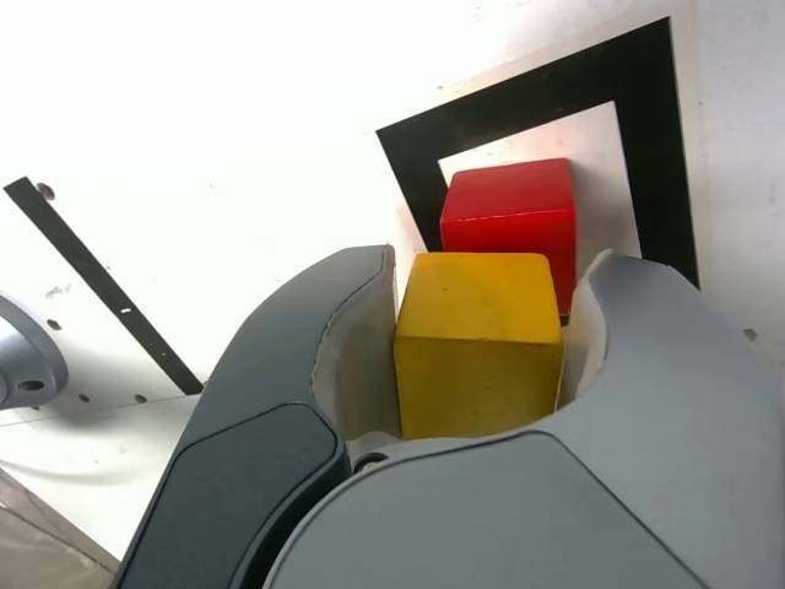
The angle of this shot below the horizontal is 52°.
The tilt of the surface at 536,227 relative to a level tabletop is 5°.
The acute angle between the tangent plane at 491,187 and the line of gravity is 1°.
